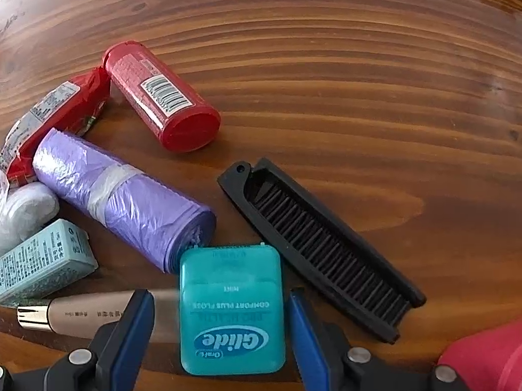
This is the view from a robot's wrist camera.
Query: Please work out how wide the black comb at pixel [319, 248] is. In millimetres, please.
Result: 27 millimetres
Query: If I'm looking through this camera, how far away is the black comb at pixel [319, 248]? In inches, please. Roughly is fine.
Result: 5 inches
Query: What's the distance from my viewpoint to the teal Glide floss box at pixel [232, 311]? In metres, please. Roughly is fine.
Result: 0.11 metres
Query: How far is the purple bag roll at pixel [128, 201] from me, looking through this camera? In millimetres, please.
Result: 125 millimetres
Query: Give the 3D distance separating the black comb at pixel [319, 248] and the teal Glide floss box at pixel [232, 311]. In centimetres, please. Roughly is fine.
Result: 4 centimetres
